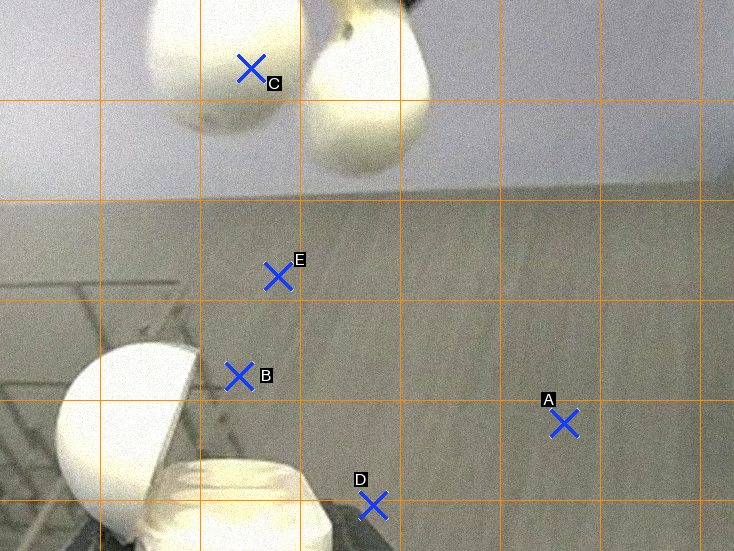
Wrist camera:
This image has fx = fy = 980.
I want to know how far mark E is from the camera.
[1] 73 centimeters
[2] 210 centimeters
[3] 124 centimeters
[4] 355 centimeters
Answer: [1]
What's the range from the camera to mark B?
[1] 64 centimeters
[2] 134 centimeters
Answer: [1]
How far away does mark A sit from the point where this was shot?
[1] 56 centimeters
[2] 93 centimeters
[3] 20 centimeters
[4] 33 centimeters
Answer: [1]
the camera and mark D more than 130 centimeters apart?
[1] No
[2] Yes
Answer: [1]
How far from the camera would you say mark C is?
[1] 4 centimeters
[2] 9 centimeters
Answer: [2]
